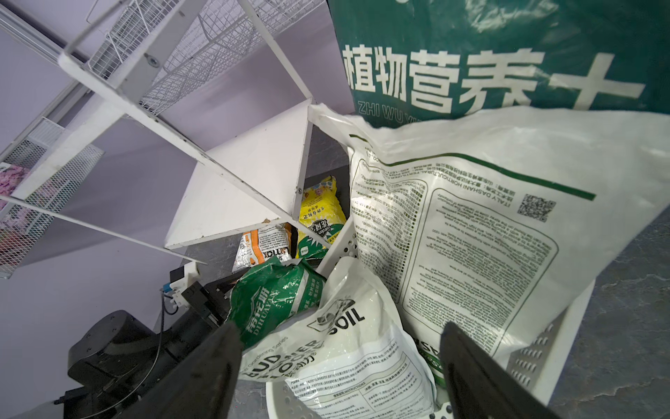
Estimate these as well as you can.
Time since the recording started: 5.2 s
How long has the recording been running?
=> 5.2 seconds
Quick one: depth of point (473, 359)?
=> 7.4 centimetres.
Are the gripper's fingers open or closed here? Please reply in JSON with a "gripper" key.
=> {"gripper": "open"}
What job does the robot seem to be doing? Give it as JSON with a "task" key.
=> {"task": "handling printed plastic bags in and around a white basket"}
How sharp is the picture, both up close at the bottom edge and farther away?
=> The bags are fairly sharp, but the dark shapes at the bottom edge are blurred.
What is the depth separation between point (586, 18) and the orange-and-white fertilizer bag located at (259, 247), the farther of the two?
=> 33.4 centimetres.
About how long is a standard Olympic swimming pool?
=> 50 metres
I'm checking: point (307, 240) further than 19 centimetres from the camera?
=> Yes.
